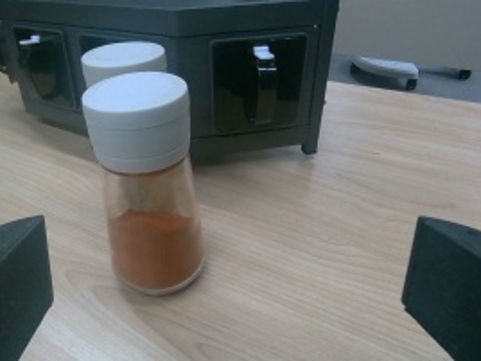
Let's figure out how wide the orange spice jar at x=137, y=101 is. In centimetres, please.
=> 5.6 centimetres.
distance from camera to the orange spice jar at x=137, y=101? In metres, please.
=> 0.215 metres.
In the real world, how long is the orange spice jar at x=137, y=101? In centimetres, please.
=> 15.1 centimetres.
